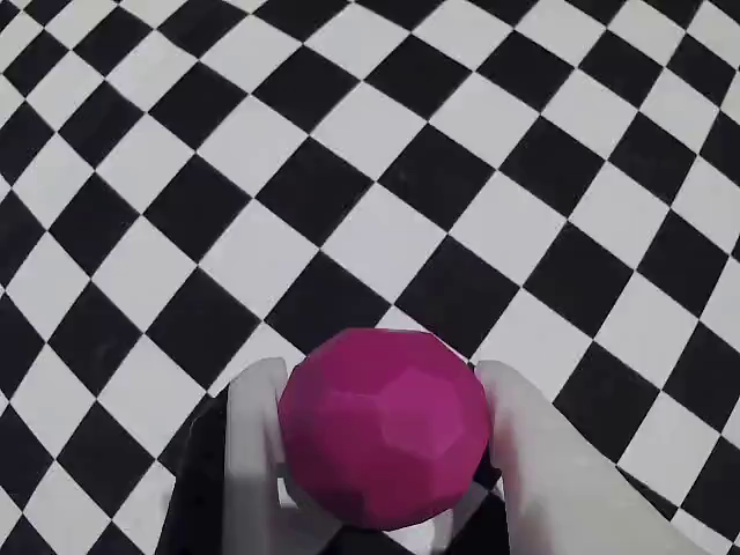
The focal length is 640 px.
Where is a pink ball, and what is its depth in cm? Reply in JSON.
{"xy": [384, 411], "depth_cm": 9.5}
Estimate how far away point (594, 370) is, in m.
0.133
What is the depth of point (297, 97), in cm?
14.8
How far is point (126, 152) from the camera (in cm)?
14.1
